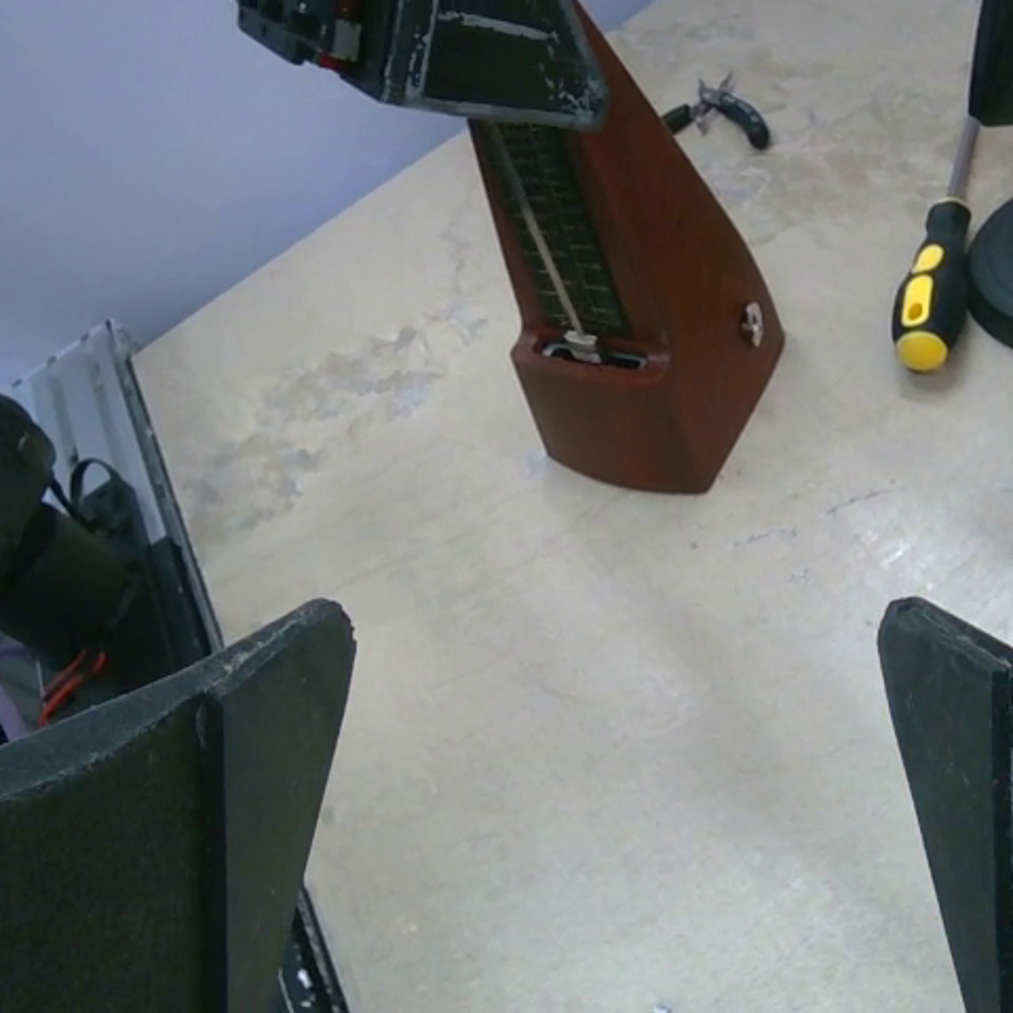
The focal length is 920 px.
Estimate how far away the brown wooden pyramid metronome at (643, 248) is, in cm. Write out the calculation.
Real span ≈ 9.3 cm
Edge pixels: (517, 295), (729, 217)
Span in pixels = √((729 - 517)² + (295 - 217)²) = 226 px
Depth = focal length · real span / span in pixels = 920 · 9.3 / 226 = 37.9 cm
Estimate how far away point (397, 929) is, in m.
0.339
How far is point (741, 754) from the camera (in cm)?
33.3
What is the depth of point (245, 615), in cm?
46.2
